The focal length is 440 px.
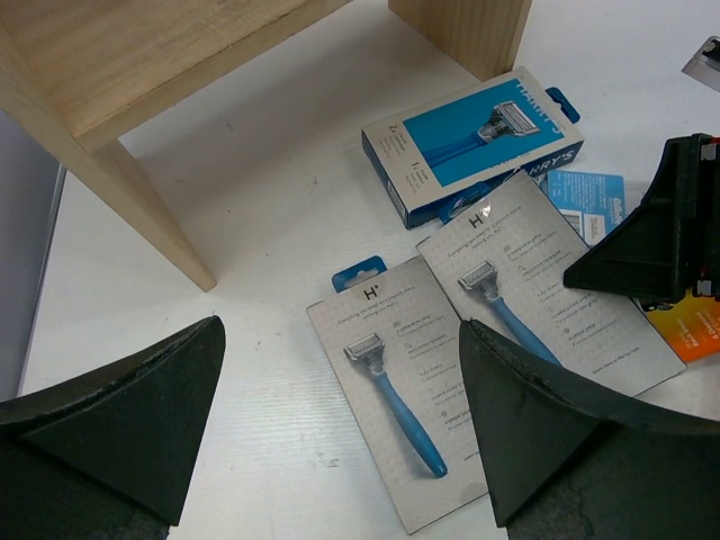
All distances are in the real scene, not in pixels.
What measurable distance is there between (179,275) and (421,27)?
405 mm

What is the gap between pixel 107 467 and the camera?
3.15 inches

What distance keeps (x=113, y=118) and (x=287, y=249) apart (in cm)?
21.7

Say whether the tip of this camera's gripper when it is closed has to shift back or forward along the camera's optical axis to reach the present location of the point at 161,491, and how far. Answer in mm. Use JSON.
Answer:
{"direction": "back", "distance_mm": 48}

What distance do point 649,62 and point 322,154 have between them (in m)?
0.386

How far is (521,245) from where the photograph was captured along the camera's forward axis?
0.363 meters

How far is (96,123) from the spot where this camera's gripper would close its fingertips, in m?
0.194

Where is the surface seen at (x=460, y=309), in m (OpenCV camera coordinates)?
(0.085, 0.029, 0.365)

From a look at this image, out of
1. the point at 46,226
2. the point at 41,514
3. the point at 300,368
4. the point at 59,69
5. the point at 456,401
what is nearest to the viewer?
the point at 41,514

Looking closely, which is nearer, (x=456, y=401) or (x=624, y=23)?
(x=456, y=401)

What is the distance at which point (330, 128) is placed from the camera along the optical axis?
0.496 m

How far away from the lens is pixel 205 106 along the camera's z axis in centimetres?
52.5

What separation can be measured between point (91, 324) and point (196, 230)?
0.445 feet

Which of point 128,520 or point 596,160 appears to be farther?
point 596,160

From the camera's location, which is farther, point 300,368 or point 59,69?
point 300,368

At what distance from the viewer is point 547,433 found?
0.080 m

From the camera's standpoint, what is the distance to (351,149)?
0.483 meters

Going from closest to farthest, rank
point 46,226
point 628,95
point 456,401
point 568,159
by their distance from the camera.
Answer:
1. point 456,401
2. point 568,159
3. point 628,95
4. point 46,226

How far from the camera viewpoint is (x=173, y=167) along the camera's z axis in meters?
0.494

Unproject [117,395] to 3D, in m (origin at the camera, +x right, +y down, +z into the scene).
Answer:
(-0.046, 0.023, 0.083)

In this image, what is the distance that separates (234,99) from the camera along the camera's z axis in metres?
0.525

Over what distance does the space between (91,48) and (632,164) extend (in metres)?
0.477

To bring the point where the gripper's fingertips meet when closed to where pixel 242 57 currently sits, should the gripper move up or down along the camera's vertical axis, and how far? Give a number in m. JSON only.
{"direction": "up", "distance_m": 0.148}

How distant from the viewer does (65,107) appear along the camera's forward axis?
245 mm

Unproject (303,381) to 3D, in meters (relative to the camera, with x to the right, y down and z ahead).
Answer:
(-0.048, 0.094, 0.388)

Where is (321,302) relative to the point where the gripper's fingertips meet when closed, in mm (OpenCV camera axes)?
(-26, 6, 231)
